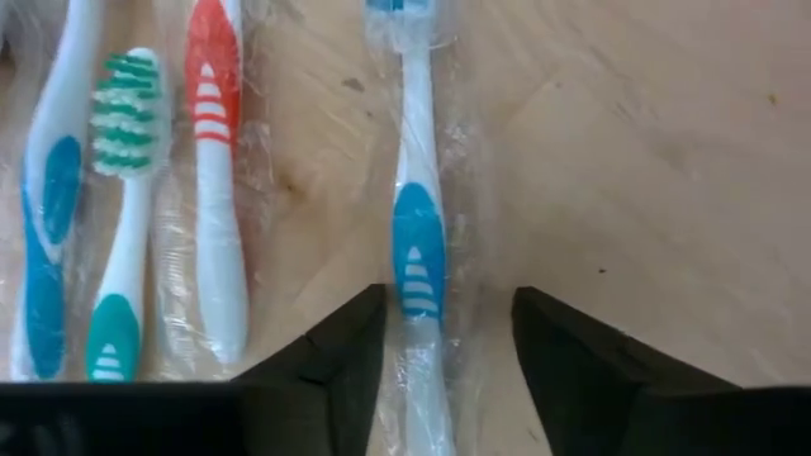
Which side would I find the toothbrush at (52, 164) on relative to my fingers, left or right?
left

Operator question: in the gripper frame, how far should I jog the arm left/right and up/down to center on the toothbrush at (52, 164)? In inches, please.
4.1 inches left; 1.4 inches up

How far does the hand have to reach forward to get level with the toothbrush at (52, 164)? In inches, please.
0.4 inches

